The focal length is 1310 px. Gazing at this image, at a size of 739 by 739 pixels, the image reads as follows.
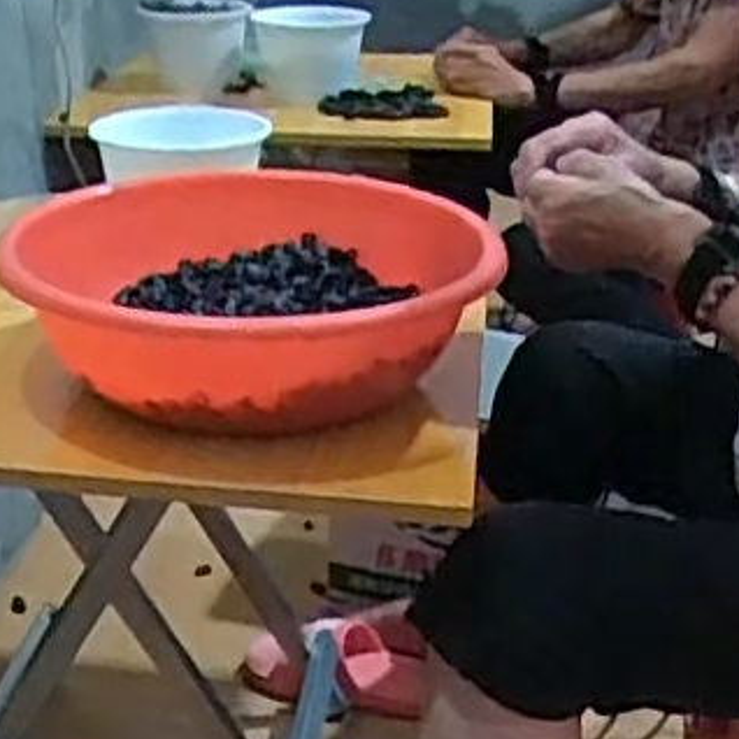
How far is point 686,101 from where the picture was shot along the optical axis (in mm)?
1888

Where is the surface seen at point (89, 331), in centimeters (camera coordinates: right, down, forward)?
(-17.5, -2.4, 81.1)

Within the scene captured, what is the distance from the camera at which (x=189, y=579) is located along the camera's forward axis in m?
1.623

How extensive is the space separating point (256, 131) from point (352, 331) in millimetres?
415

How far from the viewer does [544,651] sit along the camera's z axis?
936 millimetres

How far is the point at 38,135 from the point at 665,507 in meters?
0.866

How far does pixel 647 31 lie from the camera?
7.011 feet

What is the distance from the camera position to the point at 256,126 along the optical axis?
3.839ft

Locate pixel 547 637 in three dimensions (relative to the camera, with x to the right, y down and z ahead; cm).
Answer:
(12.5, 19.0, 93.1)

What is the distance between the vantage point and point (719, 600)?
918 mm

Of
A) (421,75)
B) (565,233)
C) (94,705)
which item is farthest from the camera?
(421,75)

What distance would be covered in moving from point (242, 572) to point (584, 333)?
0.421 m

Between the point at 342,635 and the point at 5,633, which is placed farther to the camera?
the point at 5,633

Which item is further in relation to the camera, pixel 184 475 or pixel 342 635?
pixel 342 635

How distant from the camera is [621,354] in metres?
1.189

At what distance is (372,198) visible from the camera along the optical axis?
1.064 meters

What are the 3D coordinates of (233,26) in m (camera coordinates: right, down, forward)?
(-0.185, -0.459, 1.796)

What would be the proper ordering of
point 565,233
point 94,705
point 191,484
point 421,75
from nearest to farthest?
1. point 191,484
2. point 565,233
3. point 94,705
4. point 421,75

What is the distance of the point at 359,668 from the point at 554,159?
709mm

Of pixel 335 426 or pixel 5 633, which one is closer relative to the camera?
pixel 335 426

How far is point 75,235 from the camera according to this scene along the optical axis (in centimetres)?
99.6

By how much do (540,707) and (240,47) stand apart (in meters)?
1.145

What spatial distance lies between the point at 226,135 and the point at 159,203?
0.178m
